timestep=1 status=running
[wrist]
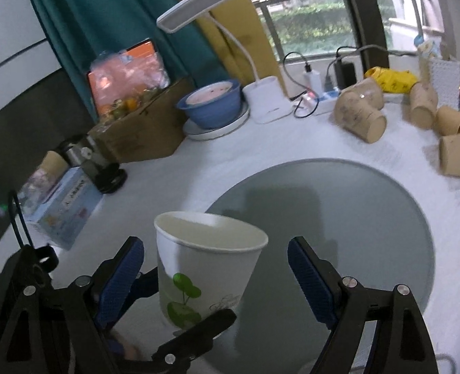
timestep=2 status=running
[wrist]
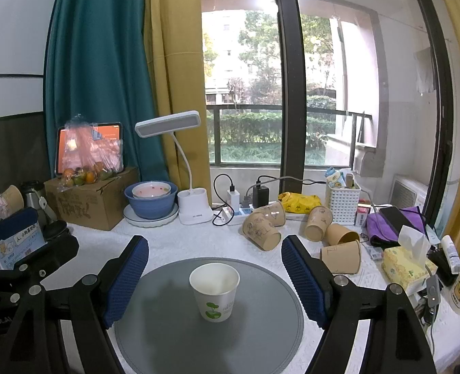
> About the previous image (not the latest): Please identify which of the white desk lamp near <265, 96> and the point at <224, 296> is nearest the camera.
the point at <224, 296>
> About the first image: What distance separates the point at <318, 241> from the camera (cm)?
21.8 cm
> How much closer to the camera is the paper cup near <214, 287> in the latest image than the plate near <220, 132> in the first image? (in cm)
18.0 cm
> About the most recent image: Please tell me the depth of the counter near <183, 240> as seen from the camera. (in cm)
52.0 cm
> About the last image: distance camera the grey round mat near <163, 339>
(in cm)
24.6 cm
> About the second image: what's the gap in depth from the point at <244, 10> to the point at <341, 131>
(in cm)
144.1 cm
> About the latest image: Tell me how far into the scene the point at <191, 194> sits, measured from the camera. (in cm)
62.6 cm
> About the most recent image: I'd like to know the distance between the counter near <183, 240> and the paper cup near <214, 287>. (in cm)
25.6 cm
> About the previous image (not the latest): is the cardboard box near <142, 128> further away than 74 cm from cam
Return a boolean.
false
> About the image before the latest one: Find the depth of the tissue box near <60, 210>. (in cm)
35.0 cm
